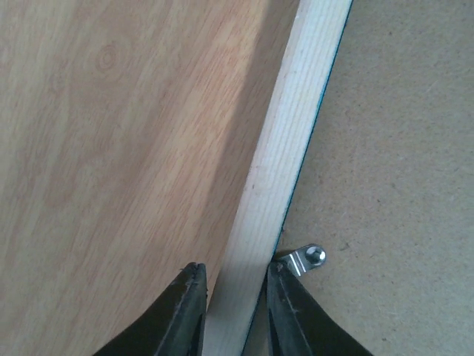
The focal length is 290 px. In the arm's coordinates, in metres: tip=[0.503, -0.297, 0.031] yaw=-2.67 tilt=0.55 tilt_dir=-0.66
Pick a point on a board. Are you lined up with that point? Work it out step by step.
Board: at (320, 20)
Going straight down, the gripper lands at: (236, 278)
Gap right in the image ≈ 0.027 m
Gap up in the image ≈ 0.081 m
Image right, in the arm's axes = (cos(yaw), sin(yaw)) = (cos(-2.67), sin(-2.67)) = (-0.891, -0.454)
Image up, in the arm's axes = (-sin(yaw), cos(yaw)) = (0.454, -0.891)
Move = gap right * image right + gap up * image up = 0.027 * (-0.891, -0.454) + 0.081 * (0.454, -0.891) = (0.013, -0.084) m
Target = tip + move = (0.503, -0.297) + (0.013, -0.084) = (0.516, -0.381) m
Length of the move = sqrt(0.013^2 + (-0.084)^2) = 0.085 m
Lined up (within 0.02 m)? 0.085 >= 0.02, so no
